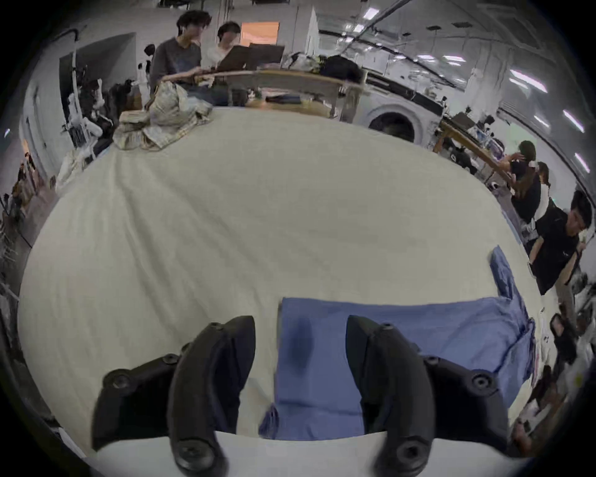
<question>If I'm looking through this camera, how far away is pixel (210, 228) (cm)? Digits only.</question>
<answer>21.1</answer>
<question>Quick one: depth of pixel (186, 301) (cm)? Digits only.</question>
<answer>15.4</answer>
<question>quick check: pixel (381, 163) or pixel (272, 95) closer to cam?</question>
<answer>pixel (381, 163)</answer>
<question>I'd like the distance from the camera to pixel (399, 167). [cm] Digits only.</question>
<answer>41.8</answer>
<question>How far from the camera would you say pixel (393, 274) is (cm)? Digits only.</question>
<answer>20.9</answer>
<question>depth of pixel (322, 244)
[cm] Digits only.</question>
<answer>22.1</answer>
